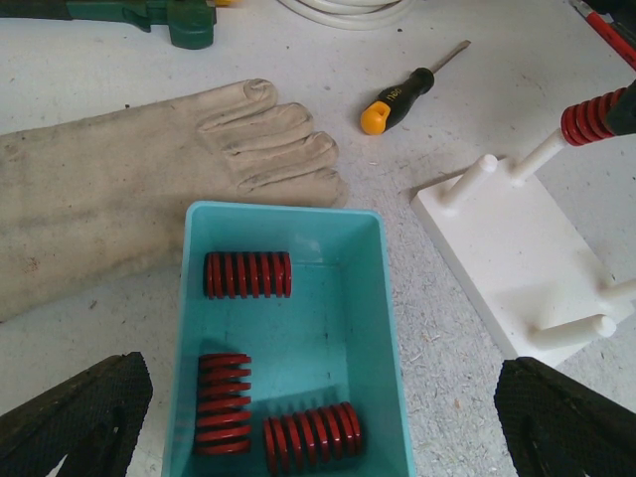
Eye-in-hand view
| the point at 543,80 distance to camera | 42.3 cm |
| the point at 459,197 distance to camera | 28.9 cm |
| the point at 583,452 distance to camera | 6.6 cm |
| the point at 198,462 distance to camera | 20.9 cm |
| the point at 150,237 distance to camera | 24.5 cm |
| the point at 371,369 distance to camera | 21.9 cm |
